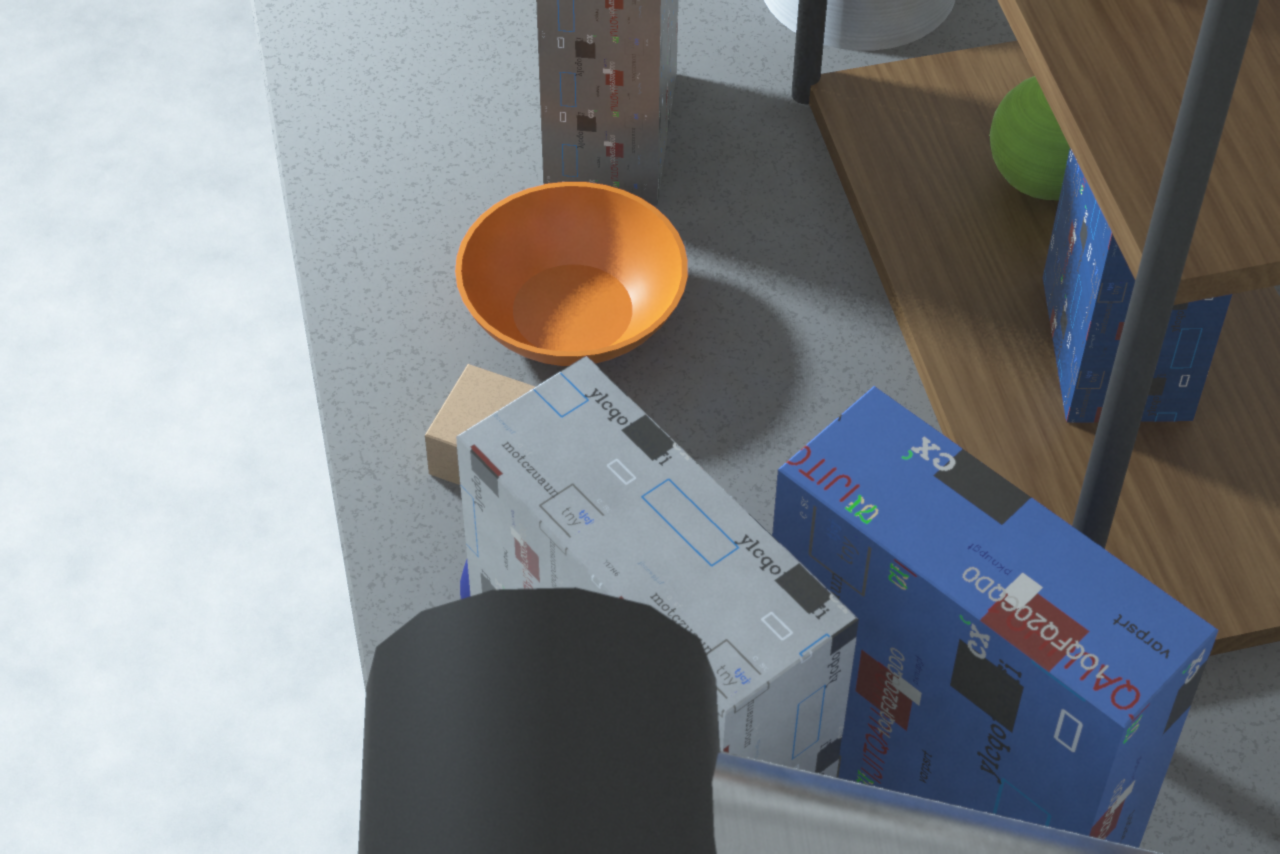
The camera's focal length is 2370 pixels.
How far do you reckon the bowl at (571, 272) is from the spot at (1090, 771), in cm? Roughly is fine. Digits only. 47
the depth at the bowl at (571, 272), in cm? Roughly is fine. Digits only. 123
Compute the depth of the box at (987, 632) in camera coordinates. Answer in cm. Roughly is fine. Digits only. 86
